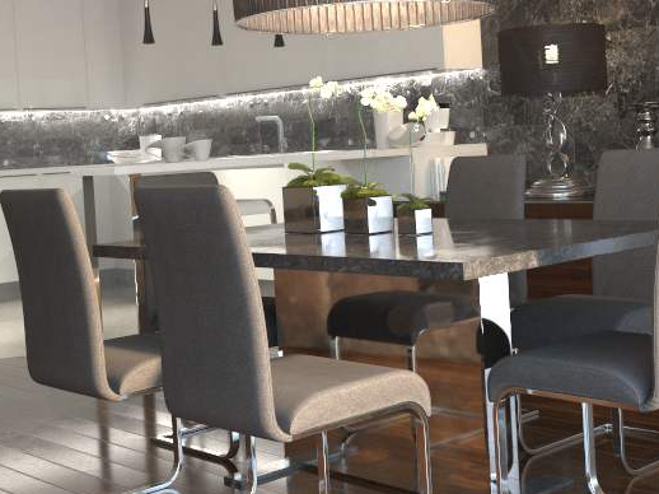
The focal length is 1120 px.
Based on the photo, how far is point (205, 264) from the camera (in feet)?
8.14

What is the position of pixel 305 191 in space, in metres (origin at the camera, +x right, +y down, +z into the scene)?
(-0.07, -0.18, 3.54)

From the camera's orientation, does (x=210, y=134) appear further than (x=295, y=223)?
Yes

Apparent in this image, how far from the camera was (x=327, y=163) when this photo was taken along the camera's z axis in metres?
7.12

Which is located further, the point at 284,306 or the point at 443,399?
the point at 284,306

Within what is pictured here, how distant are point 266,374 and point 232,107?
263 inches

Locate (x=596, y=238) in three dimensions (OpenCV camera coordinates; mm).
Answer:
(674, -22, 2825)

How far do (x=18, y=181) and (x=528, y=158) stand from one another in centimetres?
403

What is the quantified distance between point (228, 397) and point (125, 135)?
7.67m

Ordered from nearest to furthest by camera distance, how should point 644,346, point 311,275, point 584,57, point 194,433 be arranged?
point 644,346, point 311,275, point 194,433, point 584,57

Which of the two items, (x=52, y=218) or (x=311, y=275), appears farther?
(x=311, y=275)

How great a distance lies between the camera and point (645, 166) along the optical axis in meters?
3.72

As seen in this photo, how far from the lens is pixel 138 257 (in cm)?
345

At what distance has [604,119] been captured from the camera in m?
6.36

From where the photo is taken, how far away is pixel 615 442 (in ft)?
10.9

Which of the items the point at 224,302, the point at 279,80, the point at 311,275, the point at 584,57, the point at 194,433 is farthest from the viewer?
the point at 279,80

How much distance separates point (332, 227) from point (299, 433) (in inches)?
46.9

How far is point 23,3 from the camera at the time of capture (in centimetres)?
884

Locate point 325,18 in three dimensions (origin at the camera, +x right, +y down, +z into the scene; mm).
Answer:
(-13, -692, 3351)

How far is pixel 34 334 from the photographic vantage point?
3.17m

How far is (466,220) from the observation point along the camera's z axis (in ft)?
12.2

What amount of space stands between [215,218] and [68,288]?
755 millimetres

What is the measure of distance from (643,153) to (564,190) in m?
2.33
